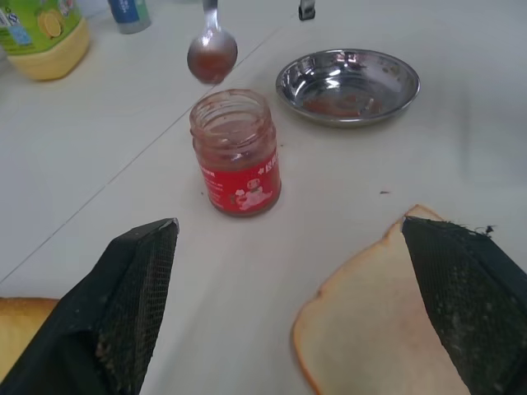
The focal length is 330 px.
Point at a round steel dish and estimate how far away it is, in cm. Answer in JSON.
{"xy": [341, 88], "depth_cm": 35.6}
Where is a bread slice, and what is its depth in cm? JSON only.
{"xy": [366, 341], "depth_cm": 17.0}
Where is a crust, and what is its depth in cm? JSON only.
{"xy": [417, 210], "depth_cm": 22.5}
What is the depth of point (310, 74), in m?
0.363
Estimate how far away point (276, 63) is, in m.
0.416
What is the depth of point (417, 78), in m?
0.318
